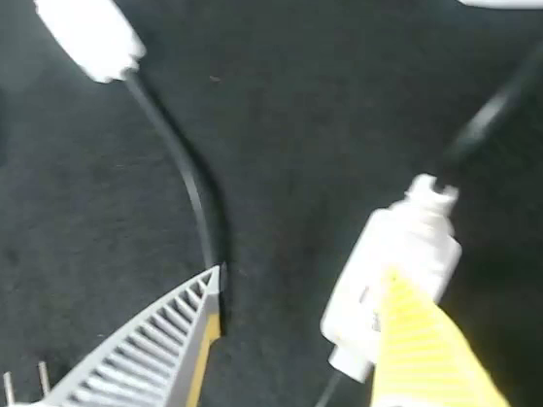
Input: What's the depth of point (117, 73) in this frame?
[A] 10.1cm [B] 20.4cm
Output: B
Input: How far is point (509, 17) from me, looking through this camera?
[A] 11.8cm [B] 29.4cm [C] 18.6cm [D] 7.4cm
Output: C
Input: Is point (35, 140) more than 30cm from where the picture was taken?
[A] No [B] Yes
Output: A
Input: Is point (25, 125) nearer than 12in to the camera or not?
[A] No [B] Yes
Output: B
